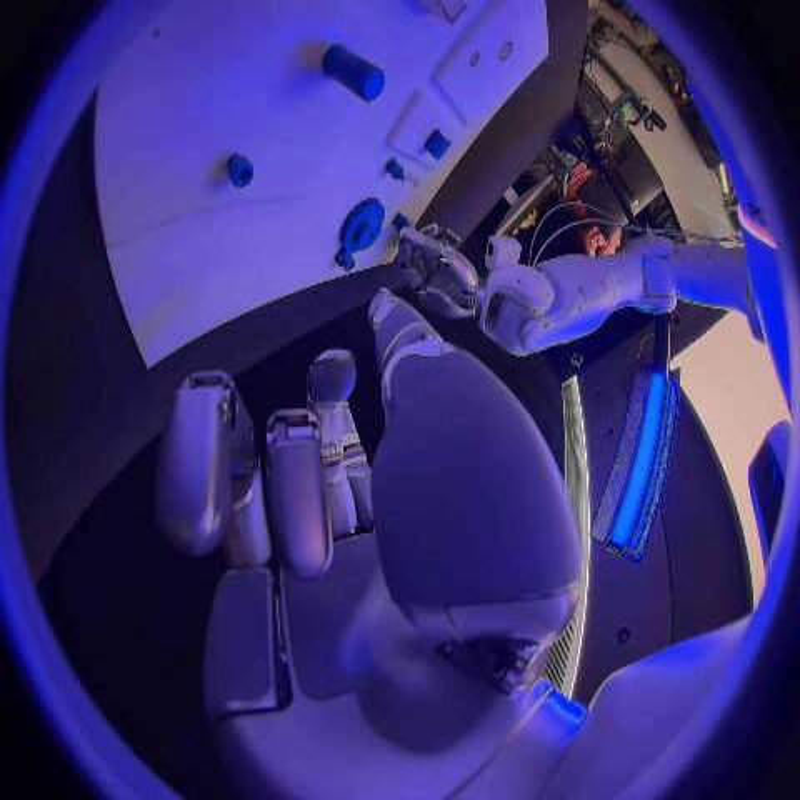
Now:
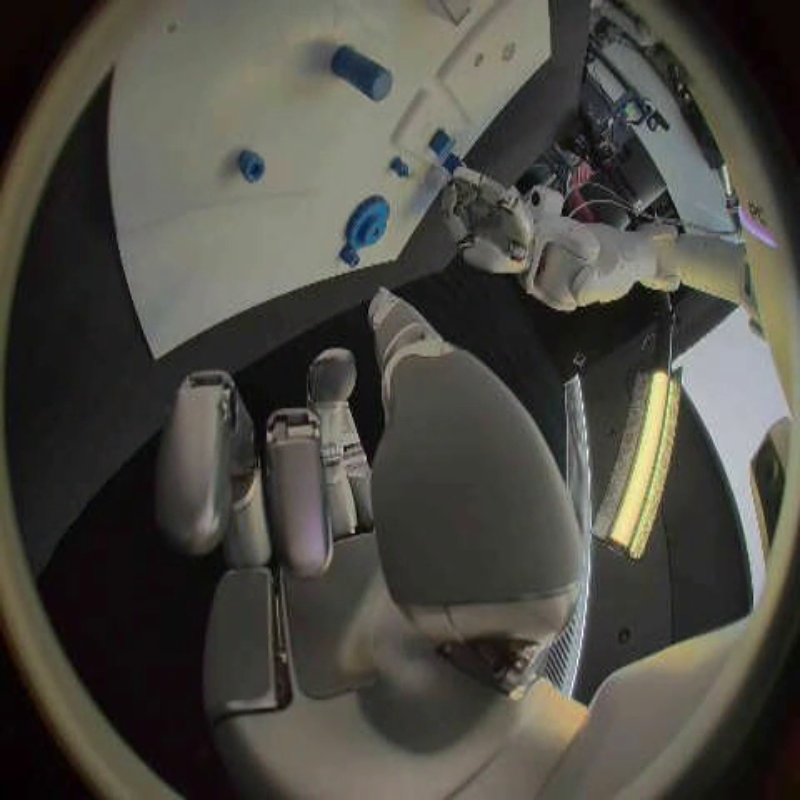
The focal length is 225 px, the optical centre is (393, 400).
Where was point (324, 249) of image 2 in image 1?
[320, 252]
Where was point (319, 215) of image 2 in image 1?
[312, 219]
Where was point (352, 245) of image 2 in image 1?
[347, 249]
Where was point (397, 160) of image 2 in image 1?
[392, 162]
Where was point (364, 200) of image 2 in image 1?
[359, 203]
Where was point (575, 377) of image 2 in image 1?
[573, 378]
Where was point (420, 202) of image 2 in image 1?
[416, 205]
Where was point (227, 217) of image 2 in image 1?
[218, 223]
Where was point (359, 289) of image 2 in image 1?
[356, 291]
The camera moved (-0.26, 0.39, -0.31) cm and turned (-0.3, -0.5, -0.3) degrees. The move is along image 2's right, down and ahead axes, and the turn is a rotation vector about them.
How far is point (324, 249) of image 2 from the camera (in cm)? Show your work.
Match in image 1: (320, 252)
Lens distortion: too large to triangulate
Depth ≈ 22.8 cm
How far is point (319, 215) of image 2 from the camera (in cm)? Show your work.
Match in image 1: (312, 219)
Lens distortion: too large to triangulate
Depth ≈ 18.0 cm
